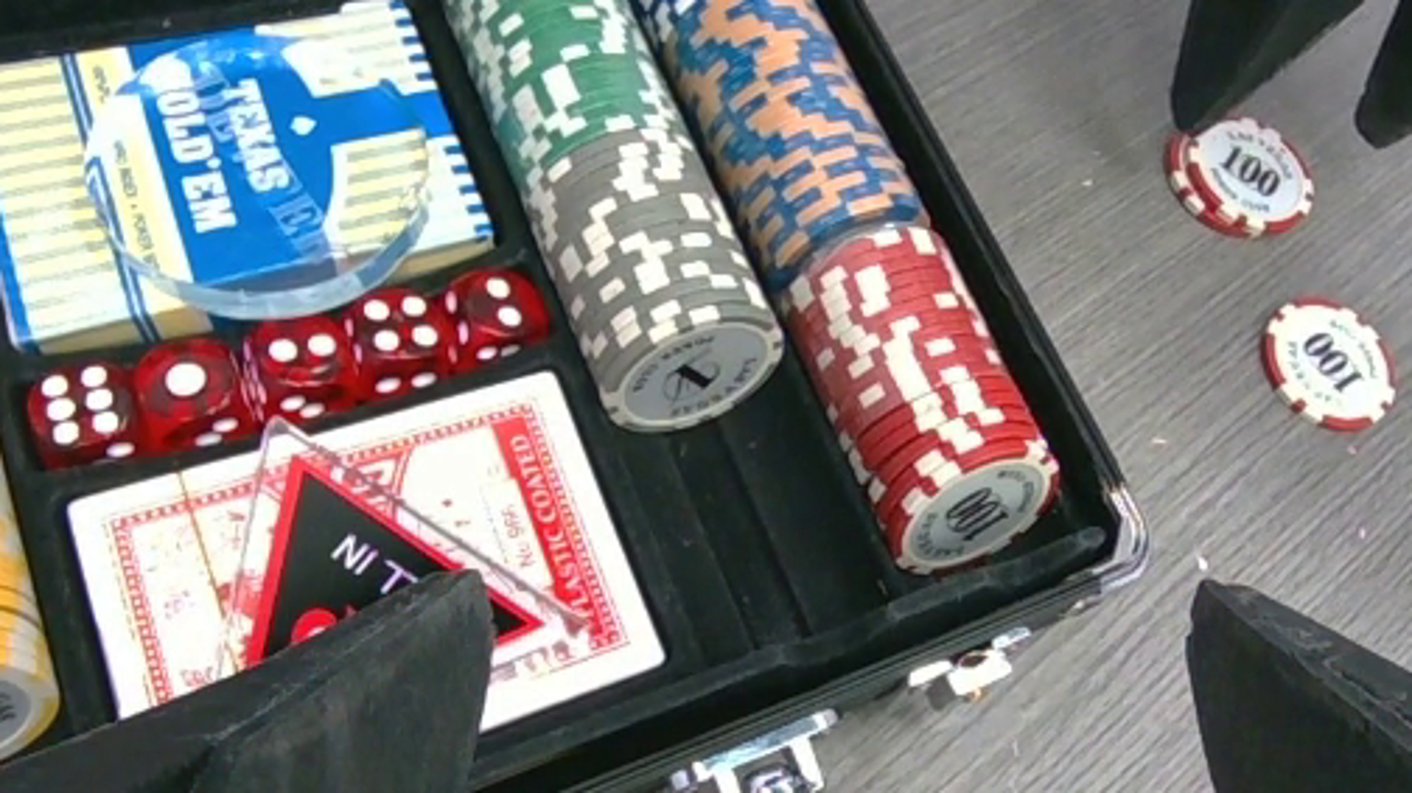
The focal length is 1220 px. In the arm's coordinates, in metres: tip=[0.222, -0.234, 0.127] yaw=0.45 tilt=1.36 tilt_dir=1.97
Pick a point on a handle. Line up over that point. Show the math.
Handle: at (771, 777)
Going straight down, the gripper lands at: (733, 760)
Error right in the image ≈ 0.007 m
Error up in the image ≈ -0.001 m
Image right, in the arm's axes = (cos(yaw), sin(yaw)) = (cos(0.45), sin(0.45)) = (0.900, 0.435)
Image up, in the arm's axes = (-sin(yaw), cos(yaw)) = (-0.435, 0.900)
Move = error right × image right + error up × image up = 0.007 × (0.900, 0.435) + (-0.001) × (-0.435, 0.900) = (0.007, 0.002) m
Target = tip + move = (0.222, -0.234) + (0.007, 0.002) = (0.229, -0.232) m
Length of the move = √(0.007² + 0.002²) = 0.007 m
Lined up to begin with (within 0.02 m)? 0.007 < 0.02, so yes
